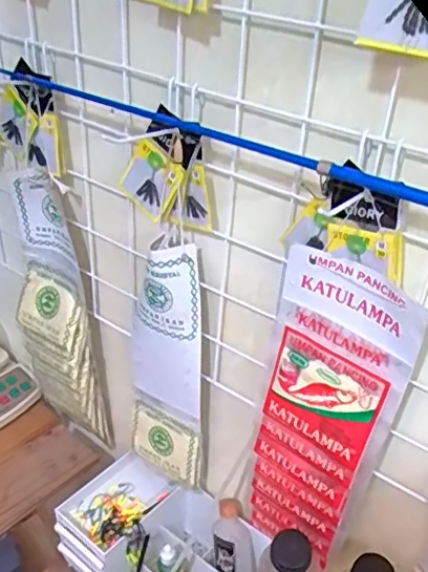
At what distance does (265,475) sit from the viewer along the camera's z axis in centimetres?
58.9

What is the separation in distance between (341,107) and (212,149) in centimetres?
11.8

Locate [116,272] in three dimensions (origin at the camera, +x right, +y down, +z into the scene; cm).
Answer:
(-10.9, -1.5, 66.3)

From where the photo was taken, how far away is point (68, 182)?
0.602m

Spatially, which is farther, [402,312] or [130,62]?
[130,62]

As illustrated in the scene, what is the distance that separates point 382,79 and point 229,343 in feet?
0.958

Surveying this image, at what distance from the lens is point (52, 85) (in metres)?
0.534

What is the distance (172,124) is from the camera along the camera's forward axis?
47.3 centimetres

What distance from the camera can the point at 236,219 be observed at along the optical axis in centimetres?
50.9

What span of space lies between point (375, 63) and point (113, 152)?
0.916 feet

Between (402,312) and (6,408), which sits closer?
(402,312)

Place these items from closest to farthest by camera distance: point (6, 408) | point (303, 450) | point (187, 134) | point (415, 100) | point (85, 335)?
point (415, 100) → point (187, 134) → point (303, 450) → point (85, 335) → point (6, 408)

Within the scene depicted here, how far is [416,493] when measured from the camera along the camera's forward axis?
503 millimetres

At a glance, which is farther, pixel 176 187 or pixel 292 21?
pixel 176 187

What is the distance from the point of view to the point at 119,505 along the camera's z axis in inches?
28.12

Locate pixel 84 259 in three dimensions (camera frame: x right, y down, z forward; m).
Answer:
(-0.143, -0.028, 0.651)

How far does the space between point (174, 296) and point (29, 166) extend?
212mm

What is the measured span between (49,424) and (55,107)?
0.463 m

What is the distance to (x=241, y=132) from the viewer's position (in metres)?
0.457

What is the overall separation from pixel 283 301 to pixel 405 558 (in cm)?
29.3

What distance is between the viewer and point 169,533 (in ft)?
2.368

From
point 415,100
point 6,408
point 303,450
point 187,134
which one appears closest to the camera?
point 415,100

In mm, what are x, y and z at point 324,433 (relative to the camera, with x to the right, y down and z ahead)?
(95, 127, 496)
